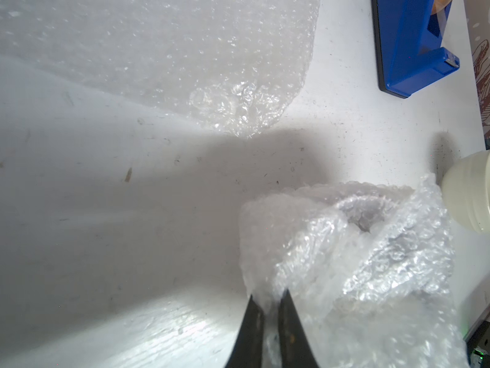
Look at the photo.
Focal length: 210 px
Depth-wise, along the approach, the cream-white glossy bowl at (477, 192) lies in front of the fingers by 7 inches.
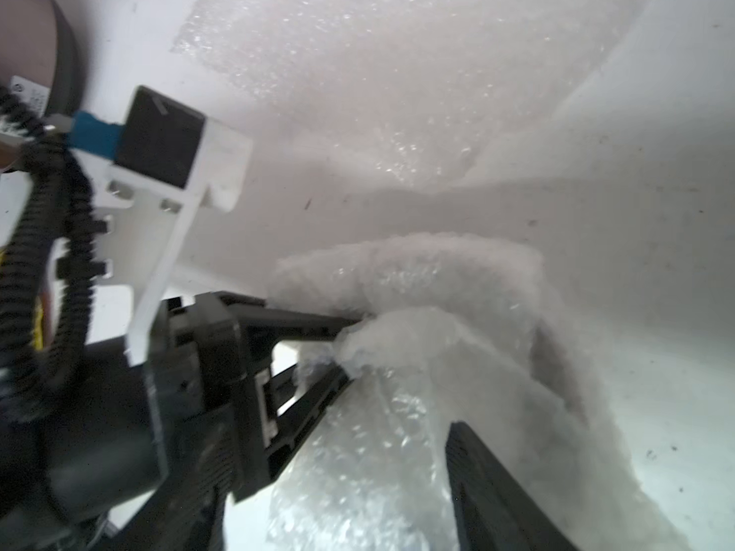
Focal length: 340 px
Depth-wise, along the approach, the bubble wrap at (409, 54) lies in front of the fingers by 7 inches.
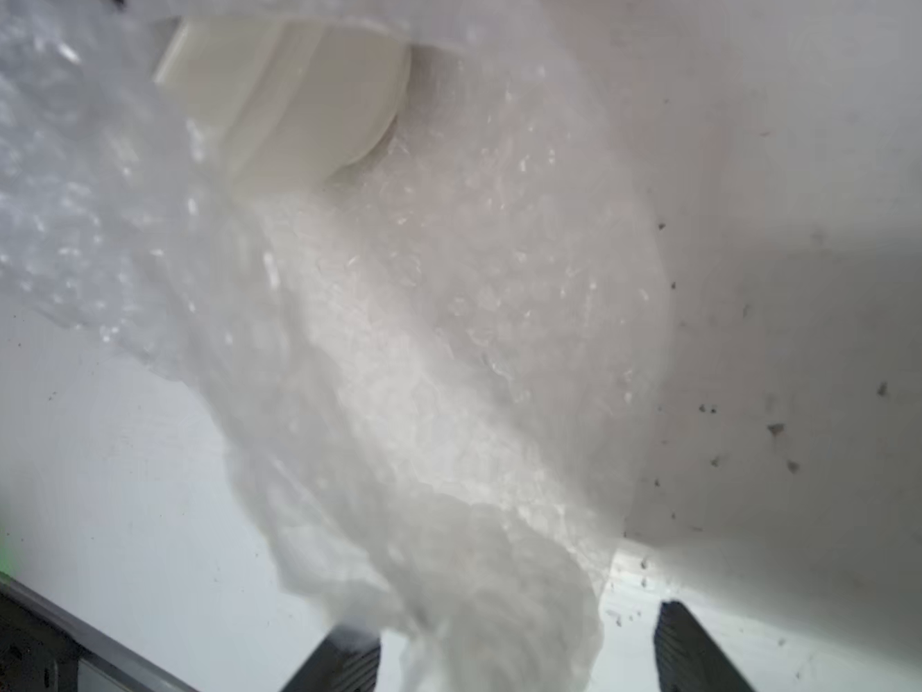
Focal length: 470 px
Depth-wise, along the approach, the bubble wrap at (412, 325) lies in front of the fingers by 3 inches.
